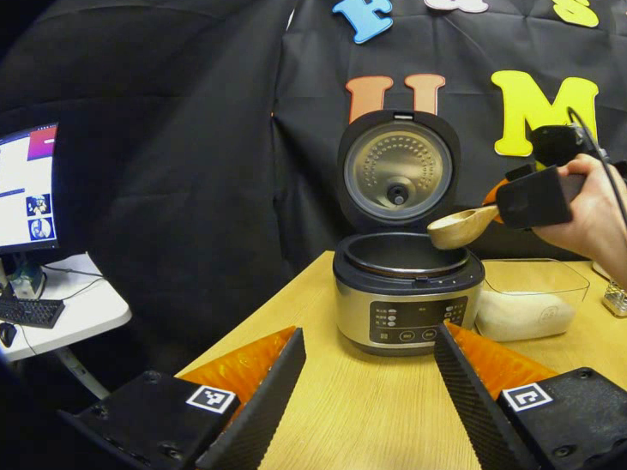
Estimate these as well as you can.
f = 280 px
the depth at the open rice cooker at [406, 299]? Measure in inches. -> approx. 10.8 inches
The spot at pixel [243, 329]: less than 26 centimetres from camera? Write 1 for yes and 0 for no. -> 0
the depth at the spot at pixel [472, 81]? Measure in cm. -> approx. 54.7 centimetres
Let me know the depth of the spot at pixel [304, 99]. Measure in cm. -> approx. 81.0 centimetres
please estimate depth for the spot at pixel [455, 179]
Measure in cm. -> approx. 40.9 centimetres
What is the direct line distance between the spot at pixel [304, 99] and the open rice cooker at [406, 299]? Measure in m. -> approx. 0.809 metres
